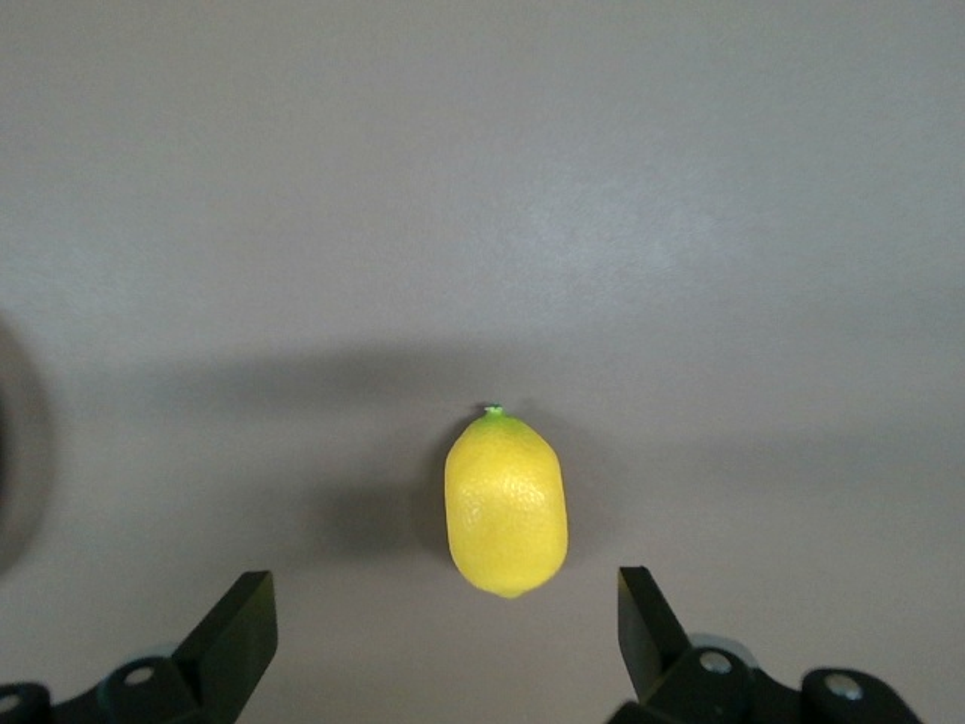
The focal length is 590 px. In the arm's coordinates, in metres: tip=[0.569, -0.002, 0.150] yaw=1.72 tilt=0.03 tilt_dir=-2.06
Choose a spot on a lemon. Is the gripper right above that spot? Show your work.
Lemon: at (504, 478)
Where the gripper would land: (464, 478)
Error right in the picture ≈ 0.017 m
Error up in the picture ≈ 0.000 m
Picture right, in the arm's axes = (cos(yaw), sin(yaw)) = (cos(1.72), sin(1.72)) = (-0.149, 0.989)
Picture up, in the arm's axes = (-sin(yaw), cos(yaw)) = (-0.989, -0.149)
Move = error right × picture right + error up × picture up = 0.017 × (-0.149, 0.989) + 0.000 × (-0.989, -0.149) = (-0.003, 0.017) m
Goal = tip + move = (0.569, -0.002) + (-0.003, 0.017) = (0.566, 0.015) m
Length of the move = √((-0.003)² + 0.017²) = 0.017 m
Lined up (within 0.02 m)? 0.017 < 0.02, so yes
